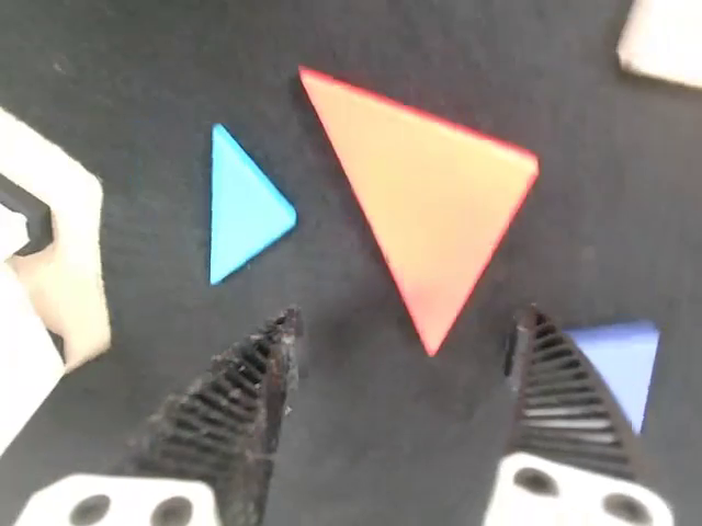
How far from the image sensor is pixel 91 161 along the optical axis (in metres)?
0.152

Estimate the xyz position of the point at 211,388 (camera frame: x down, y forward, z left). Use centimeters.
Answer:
(2.5, 9.8, 3.0)

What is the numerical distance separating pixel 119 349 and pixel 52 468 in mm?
89

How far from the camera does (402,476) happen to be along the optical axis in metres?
0.213

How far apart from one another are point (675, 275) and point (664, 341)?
0.087 ft

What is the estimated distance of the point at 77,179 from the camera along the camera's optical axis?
0.156m

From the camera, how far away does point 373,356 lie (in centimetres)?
18.1

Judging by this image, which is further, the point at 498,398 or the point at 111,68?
the point at 498,398

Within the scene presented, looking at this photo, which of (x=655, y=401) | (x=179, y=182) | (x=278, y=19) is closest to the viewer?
(x=278, y=19)

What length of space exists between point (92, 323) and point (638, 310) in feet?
0.628

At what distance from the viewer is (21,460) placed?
22.7cm

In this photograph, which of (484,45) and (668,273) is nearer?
(484,45)

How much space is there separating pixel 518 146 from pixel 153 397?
166 millimetres

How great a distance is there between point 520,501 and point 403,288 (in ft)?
0.308

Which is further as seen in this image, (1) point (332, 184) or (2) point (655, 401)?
(2) point (655, 401)

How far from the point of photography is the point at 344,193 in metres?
0.152

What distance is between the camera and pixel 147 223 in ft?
0.529

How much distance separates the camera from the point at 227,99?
141 mm

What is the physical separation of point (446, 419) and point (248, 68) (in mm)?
144

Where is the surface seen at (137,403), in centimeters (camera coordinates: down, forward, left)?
(5.7, 20.2, 9.2)

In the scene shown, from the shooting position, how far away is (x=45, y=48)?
0.453 feet

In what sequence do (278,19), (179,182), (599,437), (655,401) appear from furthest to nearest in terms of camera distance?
(655,401)
(179,182)
(278,19)
(599,437)

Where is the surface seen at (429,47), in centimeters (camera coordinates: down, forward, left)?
(-5.7, 13.1, -1.8)
